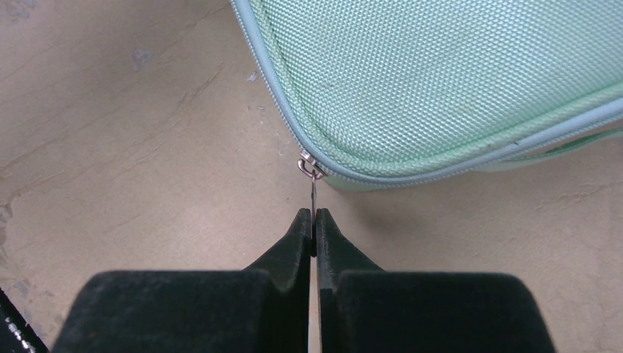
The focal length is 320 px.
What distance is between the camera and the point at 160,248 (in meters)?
0.211

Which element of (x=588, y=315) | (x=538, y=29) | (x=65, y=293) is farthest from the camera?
(x=65, y=293)

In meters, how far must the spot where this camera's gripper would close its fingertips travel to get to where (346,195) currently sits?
0.058

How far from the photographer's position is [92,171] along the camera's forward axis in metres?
0.221

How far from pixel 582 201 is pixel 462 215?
7.2 centimetres

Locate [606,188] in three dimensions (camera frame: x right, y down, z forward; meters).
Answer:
(0.174, 0.004, 0.190)

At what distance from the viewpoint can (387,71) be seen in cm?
11.3

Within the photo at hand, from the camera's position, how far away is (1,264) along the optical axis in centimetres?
22.0

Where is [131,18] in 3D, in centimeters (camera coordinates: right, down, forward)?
(-13.6, -11.9, 23.1)

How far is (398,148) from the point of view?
110 millimetres

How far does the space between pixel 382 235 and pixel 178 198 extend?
0.449 ft

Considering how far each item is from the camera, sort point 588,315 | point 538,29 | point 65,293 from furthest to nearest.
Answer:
point 65,293, point 588,315, point 538,29

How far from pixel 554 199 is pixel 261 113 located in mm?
192

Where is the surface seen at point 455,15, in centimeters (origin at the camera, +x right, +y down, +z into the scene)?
(4.9, -5.9, 11.2)

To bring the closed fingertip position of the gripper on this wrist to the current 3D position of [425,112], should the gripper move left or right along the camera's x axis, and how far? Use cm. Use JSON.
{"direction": "right", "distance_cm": 3.9}

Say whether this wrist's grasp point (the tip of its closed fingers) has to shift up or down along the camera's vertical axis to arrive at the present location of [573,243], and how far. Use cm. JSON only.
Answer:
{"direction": "down", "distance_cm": 2.2}

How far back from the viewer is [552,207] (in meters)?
0.192

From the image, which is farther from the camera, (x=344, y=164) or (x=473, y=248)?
(x=473, y=248)

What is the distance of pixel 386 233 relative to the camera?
0.653ft

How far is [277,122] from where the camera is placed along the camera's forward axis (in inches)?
8.38

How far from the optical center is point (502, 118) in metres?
0.106

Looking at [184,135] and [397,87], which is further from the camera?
[184,135]

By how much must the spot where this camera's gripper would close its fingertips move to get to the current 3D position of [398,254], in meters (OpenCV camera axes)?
(0.052, 0.030, 0.047)

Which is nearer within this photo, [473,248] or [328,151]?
[328,151]

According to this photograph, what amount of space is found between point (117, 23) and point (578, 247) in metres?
0.343

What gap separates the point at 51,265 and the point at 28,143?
0.090m

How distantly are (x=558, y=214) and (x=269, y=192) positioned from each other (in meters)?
0.179
